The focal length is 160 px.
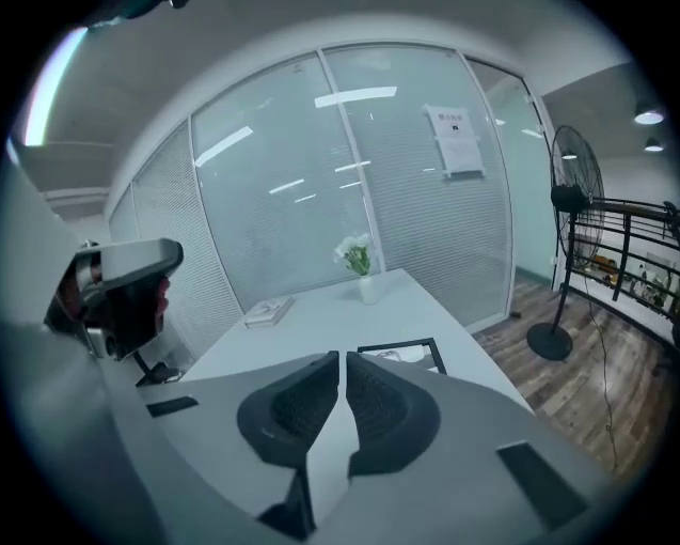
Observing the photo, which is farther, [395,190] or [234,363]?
[395,190]

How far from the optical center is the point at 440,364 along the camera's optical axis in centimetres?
29.5

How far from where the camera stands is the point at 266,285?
1.045m

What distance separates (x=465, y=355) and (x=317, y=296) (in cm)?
73.8

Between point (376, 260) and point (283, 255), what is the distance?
1.903 feet

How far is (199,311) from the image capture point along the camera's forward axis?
114.1 cm

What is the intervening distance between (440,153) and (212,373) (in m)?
1.579

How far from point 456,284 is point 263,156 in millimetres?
1529

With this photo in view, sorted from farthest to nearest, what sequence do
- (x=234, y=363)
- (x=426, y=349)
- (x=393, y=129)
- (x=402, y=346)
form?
1. (x=393, y=129)
2. (x=234, y=363)
3. (x=402, y=346)
4. (x=426, y=349)

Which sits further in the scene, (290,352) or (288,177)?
(288,177)

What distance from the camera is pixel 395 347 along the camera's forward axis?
1.296 feet

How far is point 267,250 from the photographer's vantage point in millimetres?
975

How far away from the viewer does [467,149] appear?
71.7cm

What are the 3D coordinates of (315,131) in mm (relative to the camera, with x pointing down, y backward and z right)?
(-820, -760, -145)

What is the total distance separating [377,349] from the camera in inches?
16.08

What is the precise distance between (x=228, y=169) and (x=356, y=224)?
0.914m

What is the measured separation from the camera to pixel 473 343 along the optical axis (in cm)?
31.3

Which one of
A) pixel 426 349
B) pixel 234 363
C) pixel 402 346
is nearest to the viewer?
pixel 426 349

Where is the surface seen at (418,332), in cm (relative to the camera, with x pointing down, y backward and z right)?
(17.4, -42.1, 22.8)

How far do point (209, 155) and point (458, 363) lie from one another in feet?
5.363

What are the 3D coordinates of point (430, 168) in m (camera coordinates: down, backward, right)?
(-0.628, -0.794, 0.545)

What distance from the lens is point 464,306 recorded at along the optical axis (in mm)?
1036

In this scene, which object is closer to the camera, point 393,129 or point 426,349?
point 426,349
